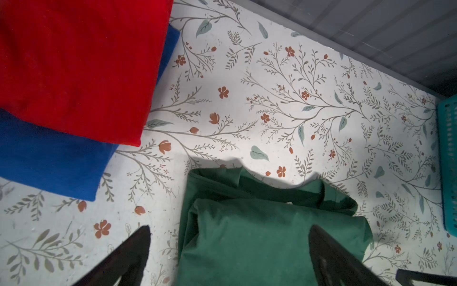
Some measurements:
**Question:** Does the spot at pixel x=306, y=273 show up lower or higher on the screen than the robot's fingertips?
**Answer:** Lower.

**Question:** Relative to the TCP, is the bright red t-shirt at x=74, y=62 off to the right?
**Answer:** Nope.

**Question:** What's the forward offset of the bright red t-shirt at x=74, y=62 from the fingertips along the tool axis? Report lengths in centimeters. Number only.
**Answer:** 7.9

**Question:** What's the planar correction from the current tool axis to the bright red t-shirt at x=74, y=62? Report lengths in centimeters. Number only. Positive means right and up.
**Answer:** (-12.0, 8.4)

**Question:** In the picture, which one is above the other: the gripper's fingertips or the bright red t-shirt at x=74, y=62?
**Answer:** The bright red t-shirt at x=74, y=62.

